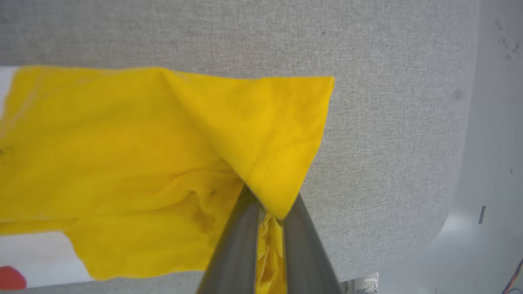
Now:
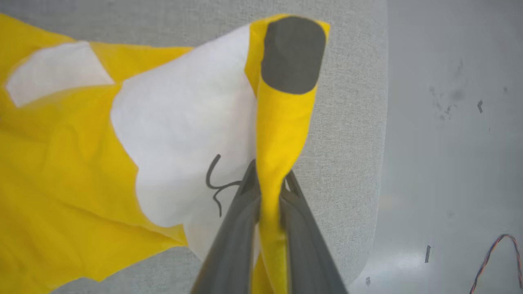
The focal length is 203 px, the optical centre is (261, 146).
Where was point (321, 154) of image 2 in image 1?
[413, 91]
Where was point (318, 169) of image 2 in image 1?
[409, 111]
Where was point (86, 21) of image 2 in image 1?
out of view
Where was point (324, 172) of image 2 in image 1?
[416, 116]
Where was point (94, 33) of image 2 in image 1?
out of view
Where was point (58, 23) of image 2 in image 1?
out of view
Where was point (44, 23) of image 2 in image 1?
out of view
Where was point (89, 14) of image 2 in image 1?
out of view
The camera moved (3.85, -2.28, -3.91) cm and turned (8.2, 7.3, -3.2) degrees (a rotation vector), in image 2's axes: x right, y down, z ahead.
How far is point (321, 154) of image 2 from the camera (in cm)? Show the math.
Same point in image 1: (413, 91)
Lens distortion: small
Without the rotation = (413, 91) rotated by (-8.2, -7.3, 3.2) degrees = (375, 131)
Parallax in x = 375 - 321 = 54 px
Pixels from centre = 375 - 261 = 114 px
Depth = (focal length * move right - pixels from centre * move ahead) / parallax = (203 * 3.85 - 114 * (-3.91)) / 54 = (781.55 - (-445.74)) / 54 = 1227.29 / 54 = 22.7 cm
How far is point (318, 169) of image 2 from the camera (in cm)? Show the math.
Same point in image 1: (409, 111)
Lens distortion: small
Without the rotation = (409, 111) rotated by (-8.2, -7.3, 3.2) degrees = (372, 149)
Parallax in x = 372 - 318 = 54 px
Pixels from centre = 372 - 261 = 111 px
Depth = (focal length * move right - pixels from centre * move ahead) / parallax = (203 * 3.85 - 111 * (-3.91)) / 54 = (781.55 - (-434.01)) / 54 = 1215.56 / 54 = 22.5 cm
